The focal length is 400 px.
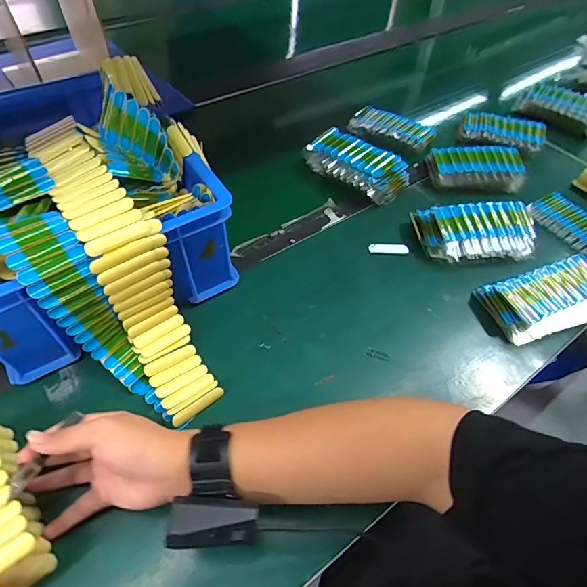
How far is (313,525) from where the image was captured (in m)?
0.361

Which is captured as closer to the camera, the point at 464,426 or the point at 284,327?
the point at 464,426

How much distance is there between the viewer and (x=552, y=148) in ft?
2.828

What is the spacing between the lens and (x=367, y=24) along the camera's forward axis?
3.903ft

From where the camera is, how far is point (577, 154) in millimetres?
812

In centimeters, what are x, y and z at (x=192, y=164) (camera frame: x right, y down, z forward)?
(-12.5, -15.9, 49.3)

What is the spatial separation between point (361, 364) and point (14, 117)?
24.36 inches

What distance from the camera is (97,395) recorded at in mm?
459

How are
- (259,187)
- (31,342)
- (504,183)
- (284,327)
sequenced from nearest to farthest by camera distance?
(31,342)
(284,327)
(504,183)
(259,187)

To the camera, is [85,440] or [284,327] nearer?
[85,440]

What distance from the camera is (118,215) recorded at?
0.399m

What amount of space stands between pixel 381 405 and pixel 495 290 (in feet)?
0.946

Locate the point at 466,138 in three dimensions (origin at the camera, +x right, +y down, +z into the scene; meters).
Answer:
(0.346, -0.310, 0.790)

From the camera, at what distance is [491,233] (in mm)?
608

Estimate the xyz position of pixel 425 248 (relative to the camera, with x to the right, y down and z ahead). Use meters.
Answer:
(0.201, -0.069, 0.602)

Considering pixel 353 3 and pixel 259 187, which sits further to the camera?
pixel 353 3

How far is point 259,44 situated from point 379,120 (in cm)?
93.6

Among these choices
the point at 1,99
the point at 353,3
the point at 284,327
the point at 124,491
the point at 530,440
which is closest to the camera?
the point at 530,440

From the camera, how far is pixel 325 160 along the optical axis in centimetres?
68.9

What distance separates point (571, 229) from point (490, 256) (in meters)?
0.195

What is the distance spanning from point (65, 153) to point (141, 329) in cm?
21.6

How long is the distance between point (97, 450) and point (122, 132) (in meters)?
0.341

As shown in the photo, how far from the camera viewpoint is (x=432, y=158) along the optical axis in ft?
2.334
